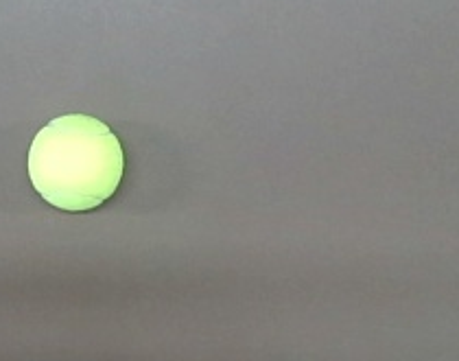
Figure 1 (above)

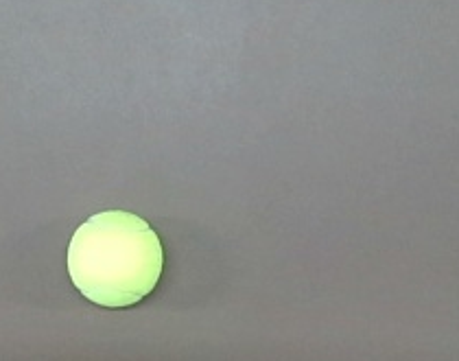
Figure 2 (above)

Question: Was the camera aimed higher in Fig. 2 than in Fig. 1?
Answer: Yes.

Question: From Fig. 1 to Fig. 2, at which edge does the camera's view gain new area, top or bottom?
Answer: Top.

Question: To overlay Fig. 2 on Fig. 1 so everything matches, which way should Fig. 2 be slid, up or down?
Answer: Up.

